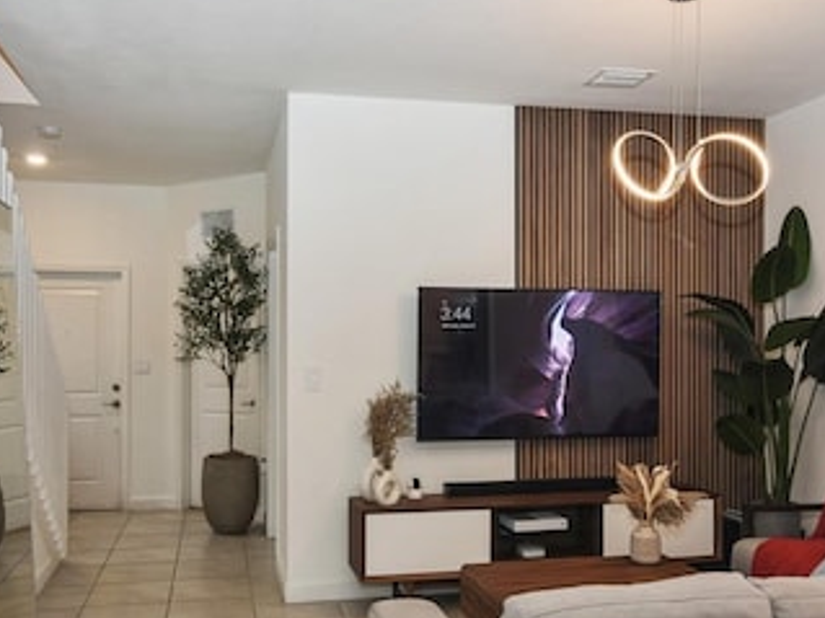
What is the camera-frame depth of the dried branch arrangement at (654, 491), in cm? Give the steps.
Opposite edges: (615, 497), (687, 497)
Actual span across the line of sight ≈ 30.3 cm
Apparent span = 687 − 615 = 72 px
Focal length ≈ 840 px
Depth = focal length × actual span / apparent span = 840 × 30.3 / 72 = 353.5 cm
